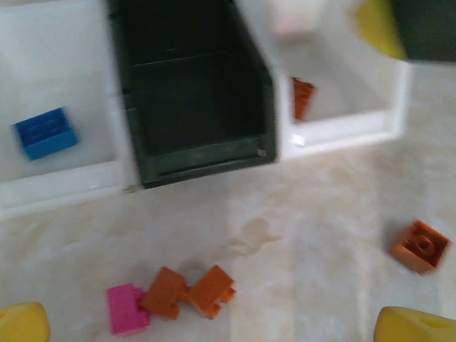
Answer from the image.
In screen terms, is the white bin located at 32,59 up or down from the blue lego located at 47,133? Return JSON.
Answer:
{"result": "up"}
From the white bin located at 32,59 to the black bin located at 198,85: what is the 3D move in camera-relative left/right, up/down and forward/back? I need it in millimetres. Positive means right and down and forward. Return JSON.
Answer:
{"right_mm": 166, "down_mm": 18, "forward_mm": 26}
Does the blue lego located at 47,133 measure narrower than 90 mm? Return JSON.
Answer:
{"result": true}
which direction does the blue lego located at 47,133 need to be dragged to reach the black bin located at 198,85, right or left? Return JSON.
Answer:
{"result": "right"}
